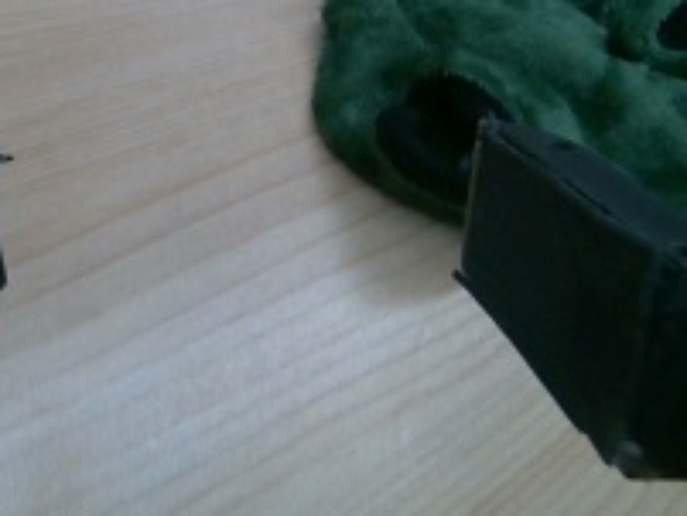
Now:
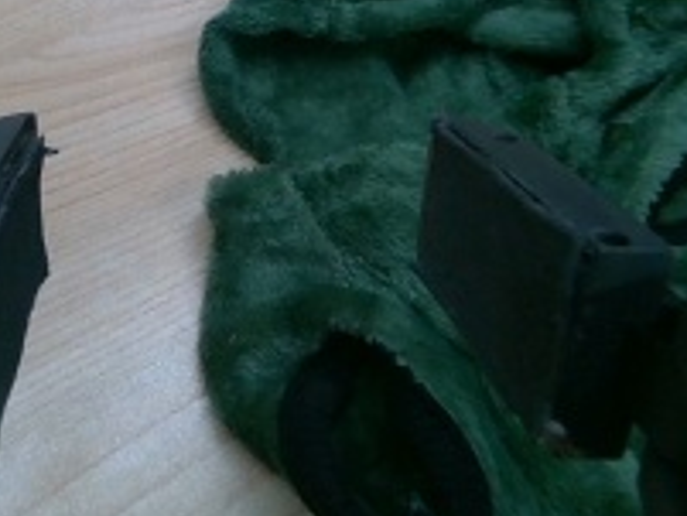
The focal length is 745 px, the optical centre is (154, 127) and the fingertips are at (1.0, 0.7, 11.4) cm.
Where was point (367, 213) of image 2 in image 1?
[446, 13]
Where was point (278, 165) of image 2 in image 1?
out of view
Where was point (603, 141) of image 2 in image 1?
out of view
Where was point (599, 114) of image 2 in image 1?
out of view
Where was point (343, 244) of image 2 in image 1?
[426, 35]
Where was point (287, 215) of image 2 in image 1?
[385, 13]
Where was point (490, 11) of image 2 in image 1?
out of view
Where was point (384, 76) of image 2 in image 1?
out of view
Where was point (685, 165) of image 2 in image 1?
out of view
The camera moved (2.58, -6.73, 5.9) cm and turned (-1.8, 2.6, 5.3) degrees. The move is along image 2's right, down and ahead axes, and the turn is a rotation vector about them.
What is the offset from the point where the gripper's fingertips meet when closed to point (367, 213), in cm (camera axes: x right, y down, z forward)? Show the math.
Match in image 1: (446, 13)
Lens distortion: small
With the camera's turn undone = (446, 13) rotated by (1.8, -2.6, -5.3) degrees = (397, -34)
Disparity in y = -34 - 213 = -247 px
Pixels from centre = -34 - 127 = -161 px
Depth = (focal length * move down - pixels from centre * move ahead) / disparity = (745 * (-6.73) - (-161) * 5.9) / (-247) = (-5013.85 - (-949.9)) / (-247) = -4063.95 / (-247) = 16.5 cm
Right of the camera = (x - centre x) * depth / focal length = (367 - 154) * 16.5 / 745 = 4.7 cm
Down from the camera = (y - centre y) * depth / focal length = (213 - 127) * 16.5 / 745 = 1.9 cm
Offset = (right, down, depth) - fingertips = (4.7, 1.9, 16.5) - (1.0, 0.7, 11.4) = (3.7, 1.2, 5.1) cm
Would the fingertips close on that exact spot? no
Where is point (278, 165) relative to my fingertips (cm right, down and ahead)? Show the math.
Match in image 1: out of view, so can't triangulate
Estimated depth: about 17.1 cm
Right of the camera = (x - centre x) * depth / focal length = (278 - 154) * 17.1 / 745 = 2.8 cm
Down from the camera = (y - centre y) * depth / focal length = (165 - 127) * 17.1 / 745 = 0.9 cm
Offset = (right, down, depth) - fingertips = (2.8, 0.9, 17.1) - (1.0, 0.7, 11.4) = (1.8, 0.2, 5.7) cm
Would the fingertips close on that exact spot? no
